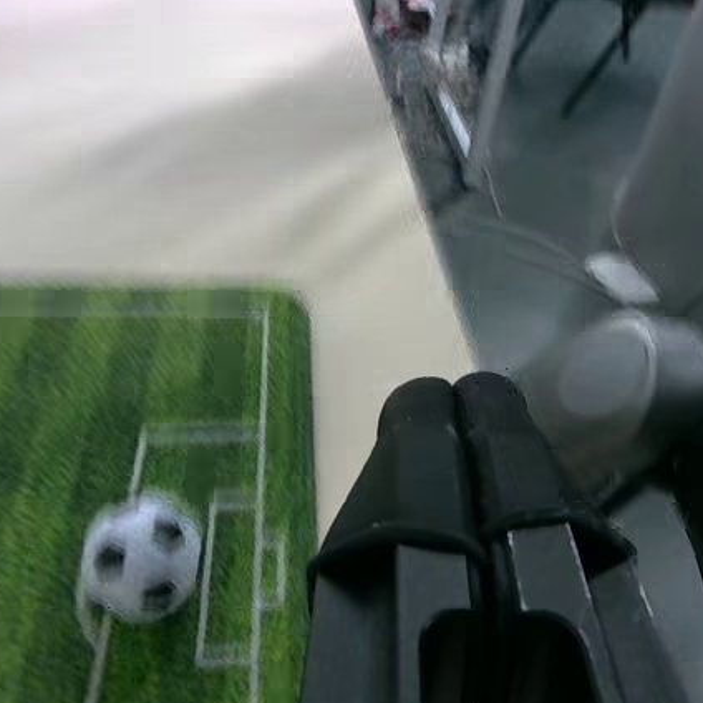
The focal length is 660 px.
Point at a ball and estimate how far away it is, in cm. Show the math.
Location: (138, 556)
Edge pixels: (83, 547), (196, 565)
Size in the image = √((196 - 83)² + (565 - 547)²) = 114 px
Actual size ≈ 2.3 cm
Depth = focal length × actual size / size in the image = 660 × 2.3 / 114 = 13.3 cm
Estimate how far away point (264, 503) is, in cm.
15.4
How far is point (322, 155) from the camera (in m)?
0.28
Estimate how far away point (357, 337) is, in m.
0.20
